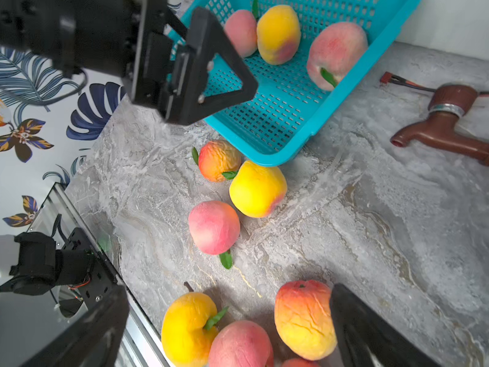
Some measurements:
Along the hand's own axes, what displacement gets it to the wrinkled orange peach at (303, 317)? 7.3cm to the right, 12.3cm down and 6.7cm forward
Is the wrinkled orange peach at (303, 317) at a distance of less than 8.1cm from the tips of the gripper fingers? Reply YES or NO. NO
